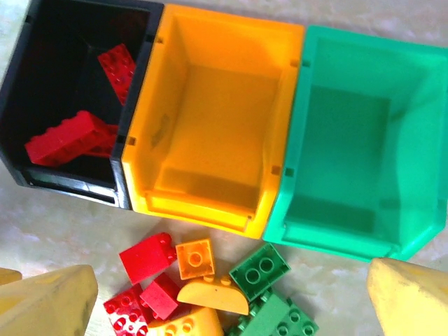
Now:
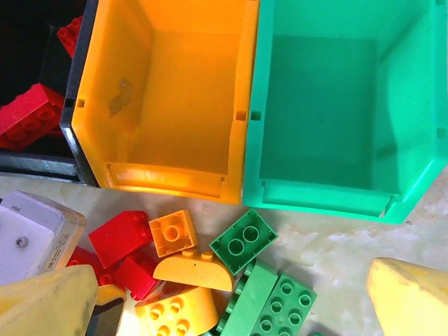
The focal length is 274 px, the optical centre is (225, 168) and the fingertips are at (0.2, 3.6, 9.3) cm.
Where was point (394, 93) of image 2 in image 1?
[402, 156]
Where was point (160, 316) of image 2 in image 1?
[173, 335]
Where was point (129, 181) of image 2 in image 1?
[162, 209]
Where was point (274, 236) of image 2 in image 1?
[286, 268]
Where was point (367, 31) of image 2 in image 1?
[384, 91]
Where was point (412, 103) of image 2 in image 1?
[418, 171]
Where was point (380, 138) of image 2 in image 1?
[385, 191]
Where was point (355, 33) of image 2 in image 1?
[373, 91]
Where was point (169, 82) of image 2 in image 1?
[200, 116]
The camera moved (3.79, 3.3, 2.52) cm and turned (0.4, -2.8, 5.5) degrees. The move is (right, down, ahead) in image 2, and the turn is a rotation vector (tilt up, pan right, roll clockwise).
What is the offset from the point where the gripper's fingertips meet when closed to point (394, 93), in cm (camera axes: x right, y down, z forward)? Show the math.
Match in image 1: (402, 156)
Lens distortion: small
With the camera's turn undone = (402, 156) rotated by (-0.4, 2.8, -5.5) degrees = (420, 139)
Parallax in y = 139 − 93 = 46 px
Pixels from centre = 139 − 168 = -29 px
Depth = (focal length × move down − pixels from centre × move ahead) ÷ parallax = (274 × 3.3 − (-29) × 2.52) ÷ 46 = (904.2 − (-73.08)) ÷ 46 = 977.28 ÷ 46 = 21.2 cm
Right of the camera ≈ 13.2 cm
Down from the camera ≈ -5.9 cm
Offset = (right, down, depth) − fingertips = (13.2, -5.9, 21.2) − (0.2, 3.6, 9.3) = (13.0, -9.5, 11.9) cm
Between the fingers? no
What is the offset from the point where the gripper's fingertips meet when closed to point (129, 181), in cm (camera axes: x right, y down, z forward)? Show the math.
Match in image 1: (162, 209)
Lens distortion: small
With the camera's turn undone = (162, 209) rotated by (-0.4, 2.8, -5.5) degrees = (180, 216)
Parallax in x = 180 − 129 = 51 px
Pixels from centre = 180 − 225 = -45 px
Depth = (focal length × move right − pixels from centre × move ahead) ÷ parallax = (274 × 3.79 − (-45) × 2.52) ÷ 51 = (1038.46 − (-113.4)) ÷ 51 = 1151.86 ÷ 51 = 22.6 cm
Right of the camera = (x − centre x) × depth ÷ focal length = (129 − 225) × 22.6 ÷ 274 = -7.9 cm
Down from the camera = (y − centre y) × depth ÷ focal length = (181 − 168) × 22.6 ÷ 274 = 1.1 cm
Offset = (right, down, depth) − fingertips = (-7.9, 1.1, 22.6) − (0.2, 3.6, 9.3) = (-8.1, -2.5, 13.3) cm
Between the fingers? no
